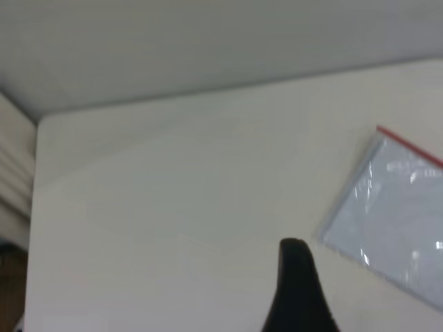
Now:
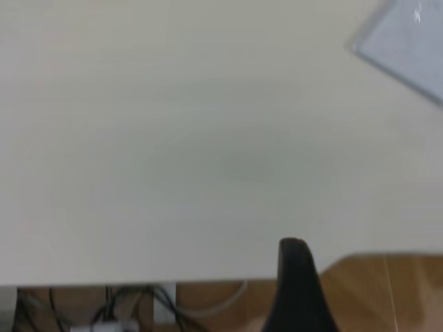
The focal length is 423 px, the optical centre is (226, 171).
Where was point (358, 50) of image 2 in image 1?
[321, 240]
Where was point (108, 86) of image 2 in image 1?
[129, 295]
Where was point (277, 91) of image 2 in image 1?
[263, 284]
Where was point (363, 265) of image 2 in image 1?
out of view
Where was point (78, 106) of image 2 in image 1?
[108, 317]
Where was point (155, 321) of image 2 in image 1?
out of view
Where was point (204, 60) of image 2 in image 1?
[203, 262]
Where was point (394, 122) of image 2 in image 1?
[356, 303]
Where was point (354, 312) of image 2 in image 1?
out of view
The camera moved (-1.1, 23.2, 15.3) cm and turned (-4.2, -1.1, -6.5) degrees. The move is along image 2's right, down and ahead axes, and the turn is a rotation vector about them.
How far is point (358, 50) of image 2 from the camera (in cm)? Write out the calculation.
Same point in image 1: (321, 240)
Lens distortion: small
With the camera's turn undone = (321, 240) rotated by (4.2, 1.1, 6.5) degrees = (322, 219)
Shift in y = 219 − 50 = 169 px
Pixels from centre = 219 − 171 = 48 px
Depth = (focal length × move down − pixels from centre × move ahead) ÷ shift = (423 × 23.2 − 48 × 15.3) ÷ 169 = (9813.6 − 734.4) ÷ 169 = 9079.2 ÷ 169 = 53.7 cm
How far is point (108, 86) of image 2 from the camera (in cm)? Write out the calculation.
Same point in image 1: (129, 295)
Lens distortion: small
With the camera's turn undone = (129, 295) rotated by (4.2, 1.1, 6.5) degrees = (128, 251)
Shift in y = 251 − 86 = 165 px
Pixels from centre = 251 − 171 = 80 px
Depth = (focal length × move down − pixels from centre × move ahead) ÷ shift = (423 × 23.2 − 80 × 15.3) ÷ 165 = (9813.6 − 1224) ÷ 165 = 8589.6 ÷ 165 = 52.1 cm
